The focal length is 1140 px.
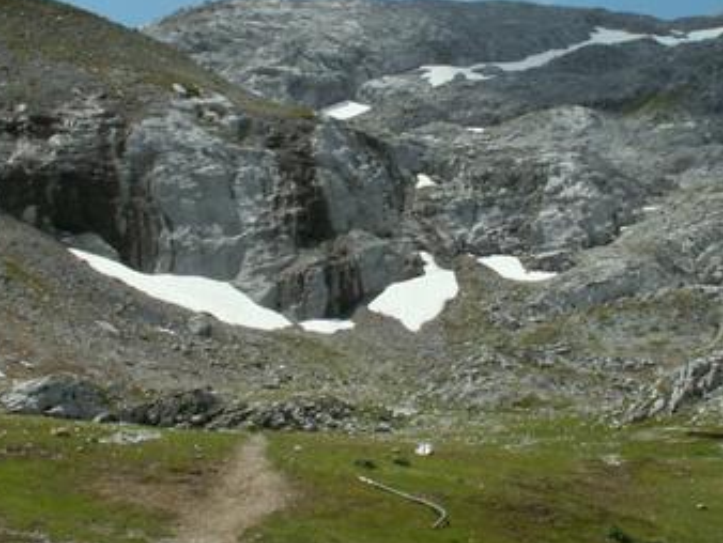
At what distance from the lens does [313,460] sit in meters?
47.4

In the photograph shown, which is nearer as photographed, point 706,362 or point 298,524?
point 298,524

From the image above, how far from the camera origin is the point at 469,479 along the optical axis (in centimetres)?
4567

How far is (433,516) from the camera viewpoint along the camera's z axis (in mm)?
39507

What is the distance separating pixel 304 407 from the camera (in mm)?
69443

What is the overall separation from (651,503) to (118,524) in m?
19.7

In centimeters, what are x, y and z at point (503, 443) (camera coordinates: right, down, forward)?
(806, 968, 6533)

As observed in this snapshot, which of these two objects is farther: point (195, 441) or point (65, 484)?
point (195, 441)

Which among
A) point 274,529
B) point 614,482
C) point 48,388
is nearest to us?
point 274,529

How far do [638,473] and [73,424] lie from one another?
25356 millimetres

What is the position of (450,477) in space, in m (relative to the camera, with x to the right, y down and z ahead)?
(3.52, 8.12, 45.84)

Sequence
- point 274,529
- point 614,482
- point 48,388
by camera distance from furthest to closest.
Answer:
point 48,388, point 614,482, point 274,529

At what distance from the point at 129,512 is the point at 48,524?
10.5ft

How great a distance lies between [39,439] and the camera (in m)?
46.4

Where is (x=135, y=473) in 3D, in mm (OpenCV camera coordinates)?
(-8271, 7377, 42775)

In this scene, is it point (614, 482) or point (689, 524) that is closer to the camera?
point (689, 524)

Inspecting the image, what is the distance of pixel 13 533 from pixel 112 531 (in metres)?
2.90

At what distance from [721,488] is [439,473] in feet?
36.2

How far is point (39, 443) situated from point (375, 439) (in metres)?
20.4

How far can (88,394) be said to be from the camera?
65440 mm

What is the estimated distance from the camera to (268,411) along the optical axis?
6672 cm

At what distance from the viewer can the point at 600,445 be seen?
61041 mm

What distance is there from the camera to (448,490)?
142 ft
